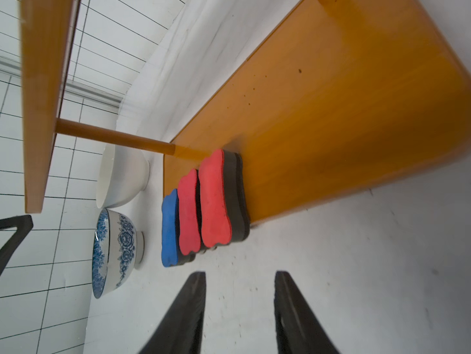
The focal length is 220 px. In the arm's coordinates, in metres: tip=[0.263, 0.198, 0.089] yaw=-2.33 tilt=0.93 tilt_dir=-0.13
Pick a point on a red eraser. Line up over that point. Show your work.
Red eraser: at (190, 243)
Where the gripper would land: (306, 259)
Error right in the picture ≈ -0.111 m
Error up in the picture ≈ 0.002 m
Picture right, in the arm's axes = (cos(yaw), sin(yaw)) = (cos(-2.33), sin(-2.33)) = (-0.688, -0.725)
Picture up, in the arm's axes = (-sin(yaw), cos(yaw)) = (0.725, -0.688)
Move = error right * picture right + error up * picture up = -0.111 * (-0.688, -0.725) + 0.002 * (0.725, -0.688) = (0.078, 0.079) m
Target = tip + move = (0.263, 0.198) + (0.078, 0.079) = (0.341, 0.277) m
Distance to move = sqrt(0.078^2 + 0.079^2) = 0.111 m
Lined up to begin with (within 0.02 m)? 0.111 >= 0.02, so no
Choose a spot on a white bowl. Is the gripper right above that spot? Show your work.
White bowl: at (119, 242)
Where the gripper would land: (306, 259)
Error right in the picture ≈ -0.297 m
Error up in the picture ≈ -0.010 m (measured in the arm's xy plane; from this camera angle, the point appears above the landing spot)
Picture right, in the arm's axes = (cos(yaw), sin(yaw)) = (cos(-2.33), sin(-2.33)) = (-0.688, -0.725)
Picture up, in the arm's axes = (-sin(yaw), cos(yaw)) = (0.725, -0.688)
Move = error right * picture right + error up * picture up = -0.297 * (-0.688, -0.725) + (-0.010) * (0.725, -0.688) = (0.197, 0.222) m
Target = tip + move = (0.263, 0.198) + (0.197, 0.222) = (0.460, 0.420) m
Distance to move = sqrt(0.197^2 + 0.222^2) = 0.297 m
Lined up (within 0.02 m)? 0.297 >= 0.02, so no
